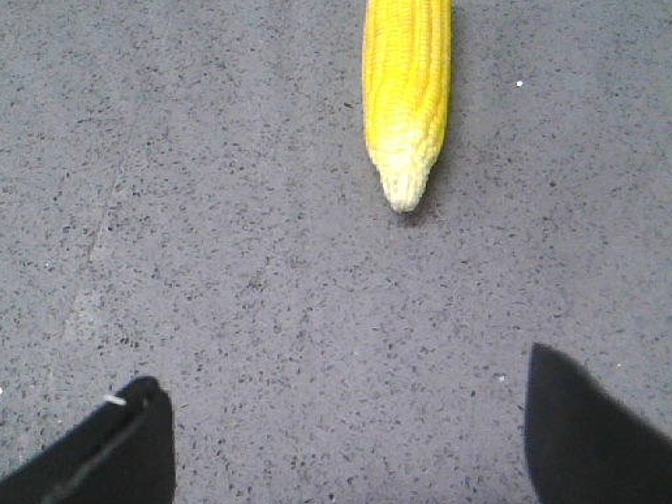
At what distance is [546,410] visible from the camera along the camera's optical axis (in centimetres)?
10.7

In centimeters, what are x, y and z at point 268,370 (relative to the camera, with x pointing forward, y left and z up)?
(28.7, 3.0, -5.3)

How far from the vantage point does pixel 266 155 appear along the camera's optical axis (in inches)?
14.11

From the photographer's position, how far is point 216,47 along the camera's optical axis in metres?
0.410

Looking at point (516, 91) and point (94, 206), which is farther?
point (516, 91)

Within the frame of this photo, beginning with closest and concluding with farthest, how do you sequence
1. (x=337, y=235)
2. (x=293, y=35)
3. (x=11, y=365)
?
1. (x=11, y=365)
2. (x=337, y=235)
3. (x=293, y=35)

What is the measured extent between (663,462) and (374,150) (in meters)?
0.255

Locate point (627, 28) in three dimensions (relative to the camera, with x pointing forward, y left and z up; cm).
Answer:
(42.0, -19.1, 14.7)

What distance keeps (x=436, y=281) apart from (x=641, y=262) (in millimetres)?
102

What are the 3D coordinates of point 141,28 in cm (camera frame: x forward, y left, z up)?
(42.0, 12.7, 14.6)

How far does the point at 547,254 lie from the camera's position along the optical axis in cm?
32.1

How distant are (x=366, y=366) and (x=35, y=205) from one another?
7.61 inches

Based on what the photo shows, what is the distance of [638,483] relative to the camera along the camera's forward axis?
0.078 metres

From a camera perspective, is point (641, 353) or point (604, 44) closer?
point (641, 353)

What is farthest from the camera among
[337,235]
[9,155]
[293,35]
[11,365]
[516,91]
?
[293,35]

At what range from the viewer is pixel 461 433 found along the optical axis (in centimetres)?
27.1

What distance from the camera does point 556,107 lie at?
0.379 m

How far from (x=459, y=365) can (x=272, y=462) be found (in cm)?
9.1

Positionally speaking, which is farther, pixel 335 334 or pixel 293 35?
pixel 293 35

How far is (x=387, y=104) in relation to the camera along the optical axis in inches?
12.78

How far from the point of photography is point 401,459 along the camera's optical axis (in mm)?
265

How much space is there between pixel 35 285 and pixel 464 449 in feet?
0.697

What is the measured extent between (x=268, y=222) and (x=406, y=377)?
10.8cm
